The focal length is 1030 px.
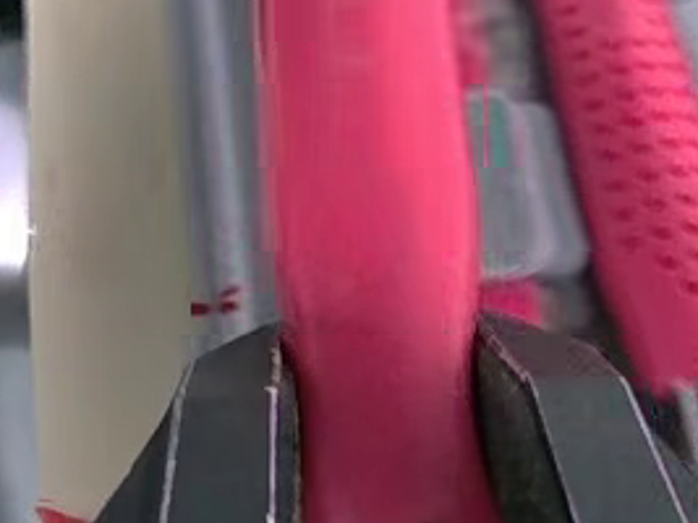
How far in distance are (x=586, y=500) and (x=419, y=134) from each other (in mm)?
40

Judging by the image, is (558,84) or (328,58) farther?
(558,84)

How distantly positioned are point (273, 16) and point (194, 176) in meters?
0.06

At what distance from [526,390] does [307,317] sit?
0.82 inches

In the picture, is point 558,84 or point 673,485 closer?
point 673,485

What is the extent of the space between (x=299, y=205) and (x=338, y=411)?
20 millimetres

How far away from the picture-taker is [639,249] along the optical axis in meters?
0.15

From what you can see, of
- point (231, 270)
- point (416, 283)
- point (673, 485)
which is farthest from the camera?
point (231, 270)

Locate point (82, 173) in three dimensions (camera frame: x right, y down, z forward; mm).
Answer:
(-46, -15, 172)

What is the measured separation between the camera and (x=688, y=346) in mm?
146

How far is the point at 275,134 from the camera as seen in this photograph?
99 mm

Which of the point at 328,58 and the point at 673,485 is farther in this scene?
the point at 328,58

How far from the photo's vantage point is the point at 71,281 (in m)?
0.17

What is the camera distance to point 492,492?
3.21 inches

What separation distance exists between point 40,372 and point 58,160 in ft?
0.12

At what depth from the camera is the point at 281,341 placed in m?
0.09

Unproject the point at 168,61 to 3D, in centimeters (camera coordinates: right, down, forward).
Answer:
(-3.2, -3.5, 17.8)

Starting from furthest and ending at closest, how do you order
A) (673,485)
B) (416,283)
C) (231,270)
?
(231,270) → (416,283) → (673,485)

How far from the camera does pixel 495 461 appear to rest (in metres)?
0.08

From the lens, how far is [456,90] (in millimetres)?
101

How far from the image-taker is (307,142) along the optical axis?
0.311 feet

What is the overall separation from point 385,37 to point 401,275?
25 millimetres

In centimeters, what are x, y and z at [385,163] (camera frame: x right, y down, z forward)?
(0.3, -0.9, 9.2)
